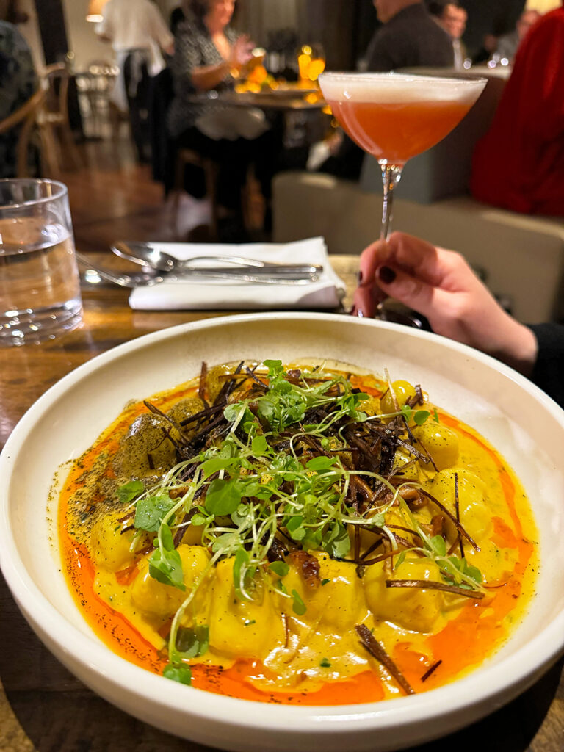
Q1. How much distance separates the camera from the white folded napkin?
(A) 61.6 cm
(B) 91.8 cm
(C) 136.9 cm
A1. A

